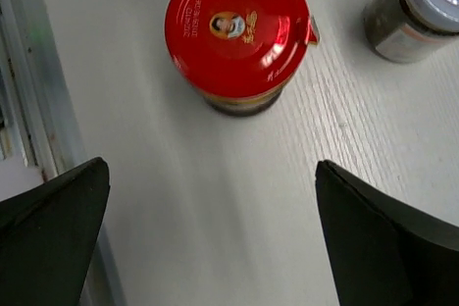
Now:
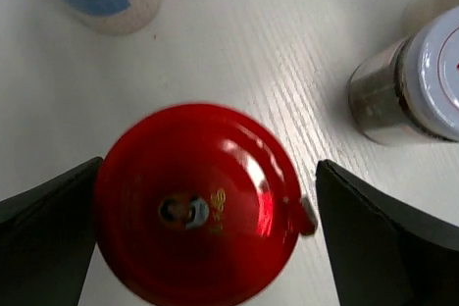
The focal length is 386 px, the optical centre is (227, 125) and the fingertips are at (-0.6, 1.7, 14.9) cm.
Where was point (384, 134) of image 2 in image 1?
[390, 44]
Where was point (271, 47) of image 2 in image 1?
out of view
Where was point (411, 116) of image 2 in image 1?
[410, 15]
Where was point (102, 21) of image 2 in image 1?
out of view
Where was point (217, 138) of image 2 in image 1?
out of view
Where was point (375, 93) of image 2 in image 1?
[382, 3]
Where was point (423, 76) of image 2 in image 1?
out of view
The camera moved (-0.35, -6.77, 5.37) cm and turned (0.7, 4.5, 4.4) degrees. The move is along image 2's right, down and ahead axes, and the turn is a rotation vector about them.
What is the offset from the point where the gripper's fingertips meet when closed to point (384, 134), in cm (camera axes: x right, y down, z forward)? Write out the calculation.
Match in image 1: (390, 44)
Lens distortion: small
Corrected for the turn = (390, 44) rotated by (-0.7, -4.5, -4.4) degrees = (349, 40)
Parallax in y = 40 − 134 = -94 px
Pixels from centre = 40 − 125 = -85 px
Depth = (focal length × move down − pixels from centre × move ahead) / parallax = (386 × (-6.77) − (-85) × 5.37) / (-94) = (-2613.22 − (-456.45)) / (-94) = -2156.77 / (-94) = 22.9 cm
Right of the camera = (x − centre x) × depth / focal length = (384 − 227) × 22.9 / 386 = 9.3 cm
Down from the camera = (y − centre y) × depth / focal length = (134 − 125) × 22.9 / 386 = 0.5 cm
From the fingertips = (right, down, depth) − fingertips = (9.3, 0.5, 22.9) − (-0.6, 1.7, 14.9) = (9.9, -1.2, 8.0) cm
Between the fingers? no
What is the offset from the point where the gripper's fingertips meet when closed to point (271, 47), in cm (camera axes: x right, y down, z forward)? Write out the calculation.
Match in image 1: out of view, so can't triangulate
Depth by eye ≈ 25.8 cm
Right of the camera = (x − centre x) × depth / focal length = (271 − 227) × 25.8 / 386 = 2.9 cm
Down from the camera = (y − centre y) × depth / focal length = (47 − 125) × 25.8 / 386 = -5.2 cm
From the fingertips = (right, down, depth) − fingertips = (2.9, -5.2, 25.8) − (-0.6, 1.7, 14.9) = (3.5, -6.9, 10.9) cm
Between the fingers? no
